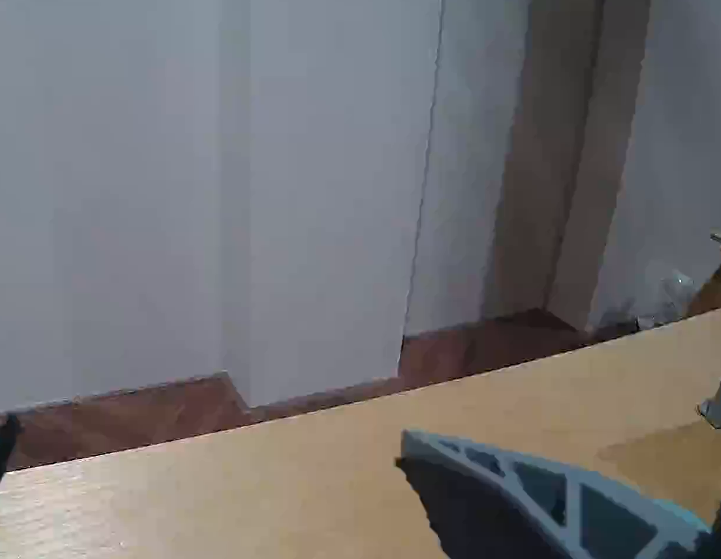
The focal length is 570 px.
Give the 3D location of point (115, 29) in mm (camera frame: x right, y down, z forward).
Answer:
(-552, -593, 1224)

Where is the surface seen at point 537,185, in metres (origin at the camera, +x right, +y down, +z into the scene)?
(0.618, -0.326, 2.095)

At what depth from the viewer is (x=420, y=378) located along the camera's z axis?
6.285ft

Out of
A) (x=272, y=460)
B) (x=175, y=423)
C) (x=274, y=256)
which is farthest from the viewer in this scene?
(x=175, y=423)

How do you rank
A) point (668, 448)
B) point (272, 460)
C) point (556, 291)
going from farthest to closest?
point (556, 291)
point (668, 448)
point (272, 460)

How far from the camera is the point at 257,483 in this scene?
1.206 ft

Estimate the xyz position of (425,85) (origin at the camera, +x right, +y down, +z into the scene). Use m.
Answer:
(0.175, -0.491, 1.485)

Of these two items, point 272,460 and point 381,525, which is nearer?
point 381,525

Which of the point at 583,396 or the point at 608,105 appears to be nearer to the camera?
the point at 583,396

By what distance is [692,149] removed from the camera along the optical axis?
2.130 m

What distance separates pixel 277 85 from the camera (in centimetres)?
128.8

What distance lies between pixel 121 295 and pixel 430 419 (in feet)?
4.163

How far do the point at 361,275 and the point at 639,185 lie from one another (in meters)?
1.069

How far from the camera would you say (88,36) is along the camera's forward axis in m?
1.201

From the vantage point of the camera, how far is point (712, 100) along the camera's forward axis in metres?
2.097

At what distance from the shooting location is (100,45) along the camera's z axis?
122.1 cm

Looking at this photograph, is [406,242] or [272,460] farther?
[406,242]

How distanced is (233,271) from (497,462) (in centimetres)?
150.5

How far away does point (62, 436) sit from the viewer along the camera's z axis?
1.439m

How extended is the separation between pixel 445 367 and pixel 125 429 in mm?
1065

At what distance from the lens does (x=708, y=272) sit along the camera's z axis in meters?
2.457

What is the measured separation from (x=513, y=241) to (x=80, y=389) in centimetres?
155.4

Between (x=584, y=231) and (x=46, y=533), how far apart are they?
2.124 meters
